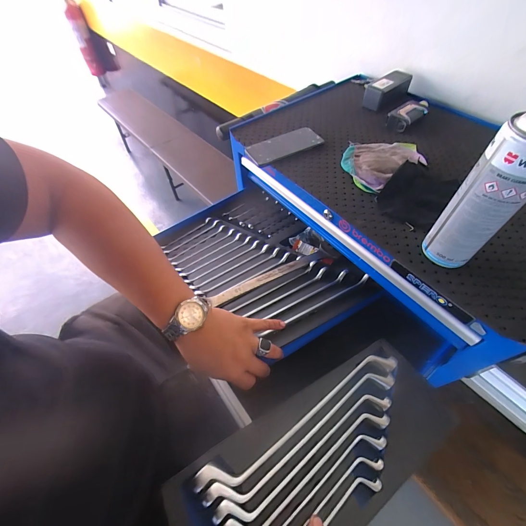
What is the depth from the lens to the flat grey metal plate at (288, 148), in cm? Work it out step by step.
Edge pixels: (250, 158), (316, 133)
True span parallel to the image plane ~ 15.5 cm
Apparent span = sqrt((316 - 250)**2 + (158 - 133)**2) = 71 px
Focal length ~ 270 px
Distance from the camera = focal length * true span / apparent span = 270 * 15.5 / 71 = 58.9 cm
